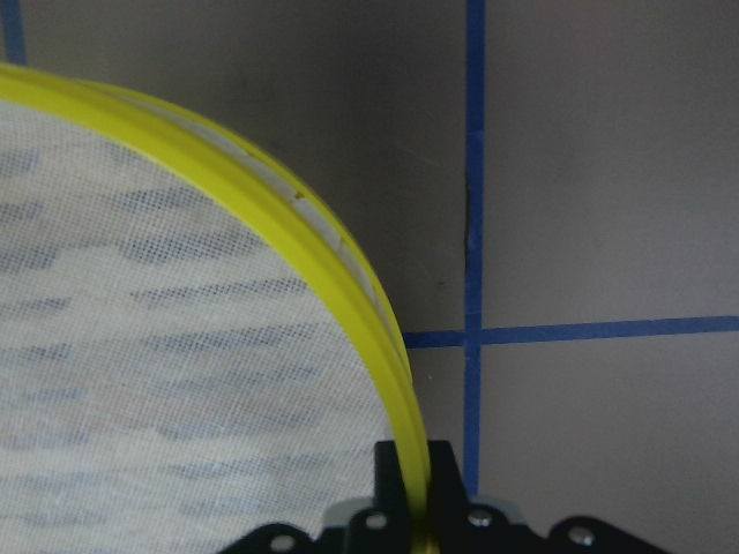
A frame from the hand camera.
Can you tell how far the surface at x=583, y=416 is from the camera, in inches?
13.1 inches

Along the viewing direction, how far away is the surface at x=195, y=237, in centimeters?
14.2 centimeters

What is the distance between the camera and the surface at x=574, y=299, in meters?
0.315 meters

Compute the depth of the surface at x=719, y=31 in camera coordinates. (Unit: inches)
11.3 inches

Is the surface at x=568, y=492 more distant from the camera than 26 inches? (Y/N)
N

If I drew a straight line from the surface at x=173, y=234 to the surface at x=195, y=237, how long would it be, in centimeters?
0.6 centimeters

